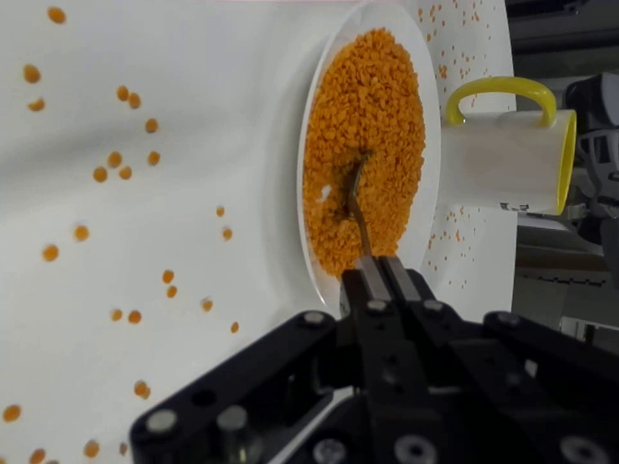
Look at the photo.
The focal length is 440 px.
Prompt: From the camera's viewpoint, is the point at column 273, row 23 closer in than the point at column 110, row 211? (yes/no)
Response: No

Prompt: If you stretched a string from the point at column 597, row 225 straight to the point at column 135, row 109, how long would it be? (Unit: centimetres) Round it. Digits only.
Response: 171

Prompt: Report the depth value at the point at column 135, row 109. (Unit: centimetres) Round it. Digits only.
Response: 14

